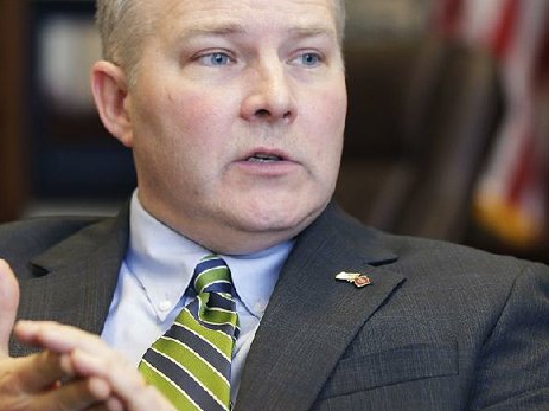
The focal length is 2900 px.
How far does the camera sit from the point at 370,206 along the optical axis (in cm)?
651

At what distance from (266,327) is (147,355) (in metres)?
0.16

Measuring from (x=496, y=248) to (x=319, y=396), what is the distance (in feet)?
14.8

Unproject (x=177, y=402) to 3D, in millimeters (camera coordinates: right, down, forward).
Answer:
(-121, 244, 3600)

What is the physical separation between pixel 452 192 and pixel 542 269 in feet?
8.46

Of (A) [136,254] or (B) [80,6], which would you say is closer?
(A) [136,254]

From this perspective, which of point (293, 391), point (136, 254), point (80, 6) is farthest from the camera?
point (80, 6)

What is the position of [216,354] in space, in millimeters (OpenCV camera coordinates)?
(-74, 191, 3716)

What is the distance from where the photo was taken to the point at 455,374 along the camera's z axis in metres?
3.57

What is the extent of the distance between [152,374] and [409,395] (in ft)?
1.16

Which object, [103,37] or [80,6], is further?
[80,6]

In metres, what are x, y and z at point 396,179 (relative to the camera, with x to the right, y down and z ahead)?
(0.28, -0.06, 6.60)

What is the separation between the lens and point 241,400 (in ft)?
11.7

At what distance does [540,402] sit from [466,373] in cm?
10

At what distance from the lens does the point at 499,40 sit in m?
9.54

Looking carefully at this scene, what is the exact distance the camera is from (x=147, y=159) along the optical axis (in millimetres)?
4157

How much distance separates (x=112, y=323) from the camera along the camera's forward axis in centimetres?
400

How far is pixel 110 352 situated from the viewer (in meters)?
2.99

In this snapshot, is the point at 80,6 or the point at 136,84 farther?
the point at 80,6

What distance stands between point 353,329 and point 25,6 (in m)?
6.19

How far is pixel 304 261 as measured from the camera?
3.95 m

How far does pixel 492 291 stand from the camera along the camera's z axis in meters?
3.74

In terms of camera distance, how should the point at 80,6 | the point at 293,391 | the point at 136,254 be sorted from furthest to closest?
the point at 80,6, the point at 136,254, the point at 293,391
